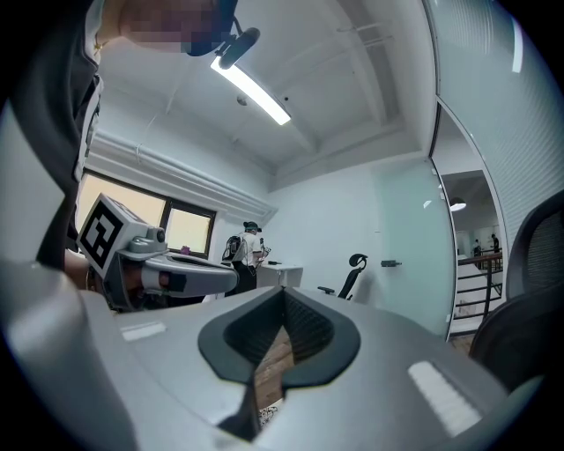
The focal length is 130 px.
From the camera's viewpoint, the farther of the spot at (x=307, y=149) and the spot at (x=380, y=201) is the spot at (x=307, y=149).
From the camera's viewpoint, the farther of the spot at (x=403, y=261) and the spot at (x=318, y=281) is the spot at (x=318, y=281).
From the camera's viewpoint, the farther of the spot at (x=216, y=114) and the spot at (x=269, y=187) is the spot at (x=269, y=187).
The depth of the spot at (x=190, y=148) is 178cm.
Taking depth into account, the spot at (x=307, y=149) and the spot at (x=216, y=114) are 189cm apart.
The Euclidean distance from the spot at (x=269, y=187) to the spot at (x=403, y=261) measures 299cm.
